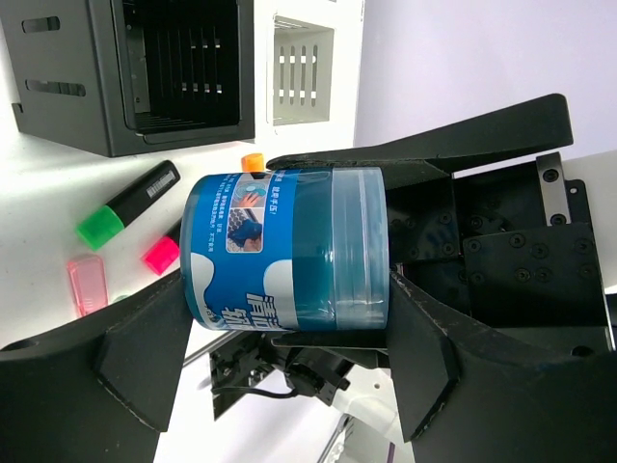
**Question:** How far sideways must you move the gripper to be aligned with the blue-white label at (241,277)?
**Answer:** left by 0.014 metres

